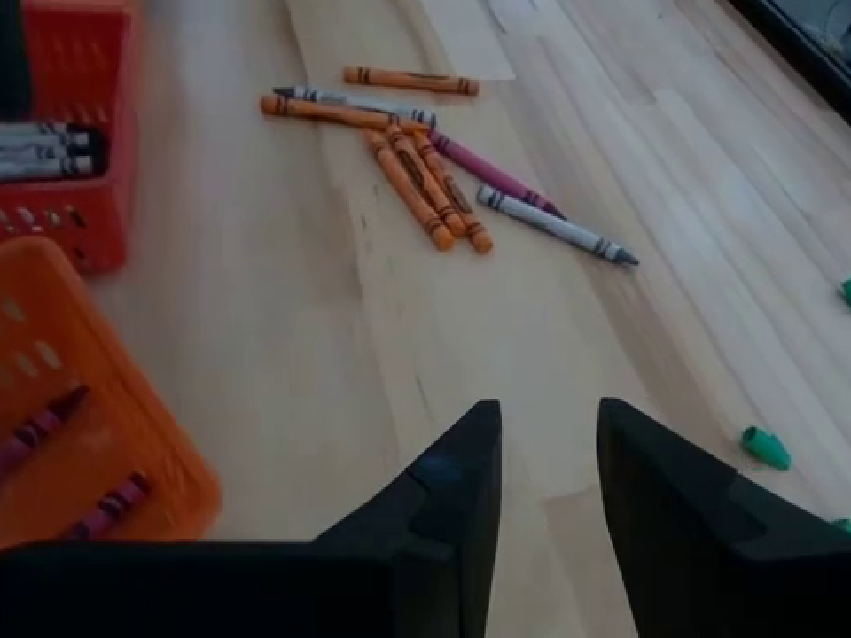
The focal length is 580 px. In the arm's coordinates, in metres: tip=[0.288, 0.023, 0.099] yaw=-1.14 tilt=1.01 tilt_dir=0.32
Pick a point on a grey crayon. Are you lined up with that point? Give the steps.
Grey crayon: at (555, 227)
Going straight down, the gripper lands at: (462, 569)
Error right in the image ≈ 0.041 m
Error up in the image ≈ 0.168 m
Image right, in the arm's axes = (cos(yaw), sin(yaw)) = (cos(-1.14), sin(-1.14)) = (0.418, -0.909)
Image up, in the arm's axes = (-sin(yaw), cos(yaw)) = (0.909, 0.418)
Move = error right × image right + error up × image up = 0.041 × (0.418, -0.909) + 0.168 × (0.909, 0.418) = (0.170, 0.033) m
Goal = tip + move = (0.288, 0.023) + (0.170, 0.033) = (0.458, 0.056) m
Length of the move = √(0.170² + 0.033²) = 0.173 m
Lined up (within 0.02 m)? 0.173 ≥ 0.02, so no
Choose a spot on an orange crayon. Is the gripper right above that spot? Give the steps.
Orange crayon: at (422, 211)
Going straight down, the gripper lands at: (462, 569)
Error right in the image ≈ -0.028 m
Error up in the image ≈ 0.165 m
Image right, in the arm's axes = (cos(yaw), sin(yaw)) = (cos(-1.14), sin(-1.14)) = (0.418, -0.909)
Image up, in the arm's axes = (-sin(yaw), cos(yaw)) = (0.909, 0.418)
Move = error right × image right + error up × image up = -0.028 × (0.418, -0.909) + 0.165 × (0.909, 0.418) = (0.138, 0.094) m
Goal = tip + move = (0.288, 0.023) + (0.138, 0.094) = (0.426, 0.117) m
Length of the move = √(0.138² + 0.094²) = 0.167 m
Lined up (within 0.02 m)? 0.167 ≥ 0.02, so no
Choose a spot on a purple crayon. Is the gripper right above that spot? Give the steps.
Purple crayon: at (116, 504)
Going straight down, the gripper lands at: (462, 569)
Error right in the image ≈ -0.114 m
Error up in the image ≈ 0.011 m
Image right, in the arm's axes = (cos(yaw), sin(yaw)) = (cos(-1.14), sin(-1.14)) = (0.418, -0.909)
Image up, in the arm's axes = (-sin(yaw), cos(yaw)) = (0.909, 0.418)
Move = error right × image right + error up × image up = -0.114 × (0.418, -0.909) + 0.011 × (0.909, 0.418) = (-0.038, 0.108) m
Goal = tip + move = (0.288, 0.023) + (-0.038, 0.108) = (0.250, 0.131) m
Length of the move = √((-0.038)² + 0.108²) = 0.114 m
Lined up (within 0.02 m)? 0.114 ≥ 0.02, so no
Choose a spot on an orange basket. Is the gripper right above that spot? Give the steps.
Orange basket: at (16, 334)
Going straight down, the gripper lands at: (462, 569)
Error right in the image ≈ -0.156 m
Error up in the image ≈ 0.058 m
Image right, in the arm's axes = (cos(yaw), sin(yaw)) = (cos(-1.14), sin(-1.14)) = (0.418, -0.909)
Image up, in the arm's axes = (-sin(yaw), cos(yaw)) = (0.909, 0.418)
Move = error right × image right + error up × image up = -0.156 × (0.418, -0.909) + 0.058 × (0.909, 0.418) = (-0.012, 0.166) m
Goal = tip + move = (0.288, 0.023) + (-0.012, 0.166) = (0.276, 0.189) m
Length of the move = √((-0.012)² + 0.166²) = 0.166 m
Lined up (within 0.02 m)? 0.166 ≥ 0.02, so no
